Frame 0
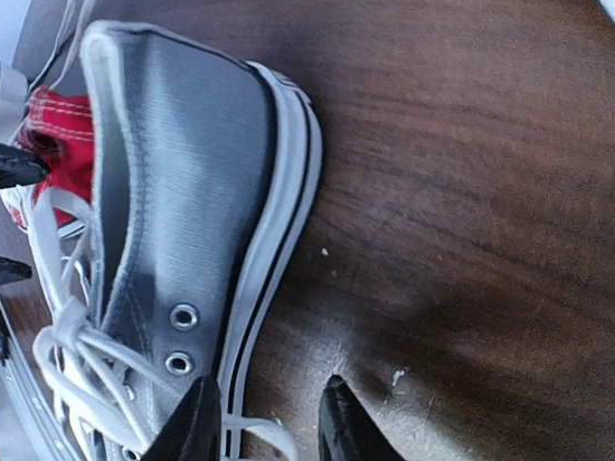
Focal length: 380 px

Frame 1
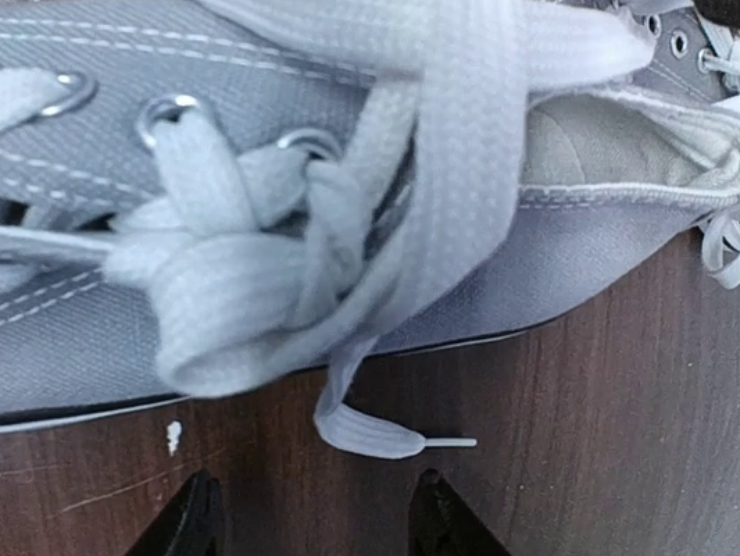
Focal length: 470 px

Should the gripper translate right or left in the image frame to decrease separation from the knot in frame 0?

left

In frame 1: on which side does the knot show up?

left

